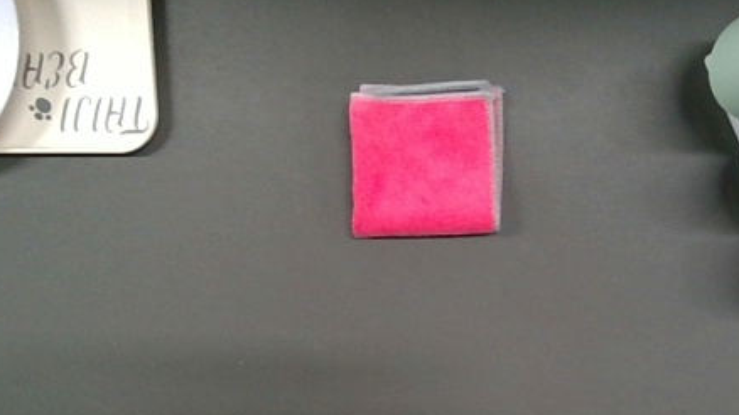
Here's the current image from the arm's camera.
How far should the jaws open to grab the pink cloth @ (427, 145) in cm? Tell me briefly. The estimated width of the pink cloth @ (427, 145) is 11.8 centimeters.
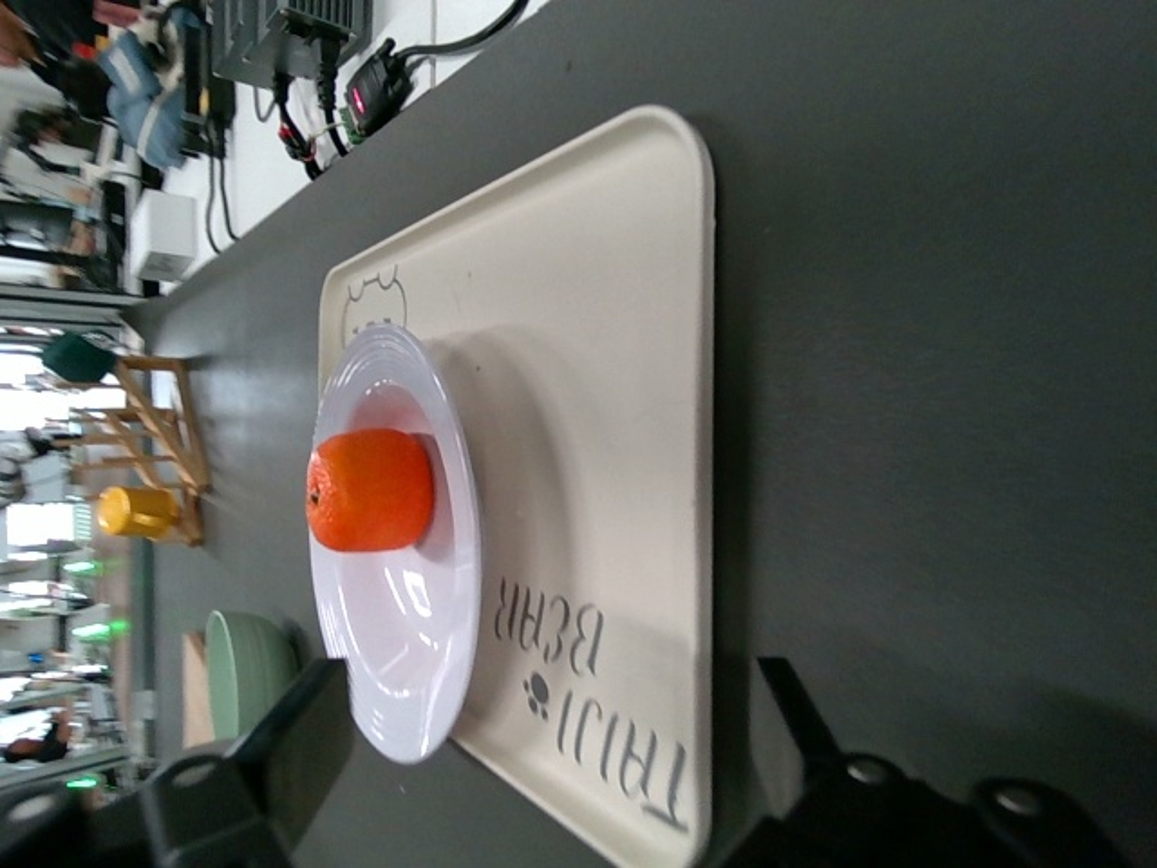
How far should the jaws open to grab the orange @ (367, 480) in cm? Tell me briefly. The estimated width of the orange @ (367, 480) is 6.5 centimeters.
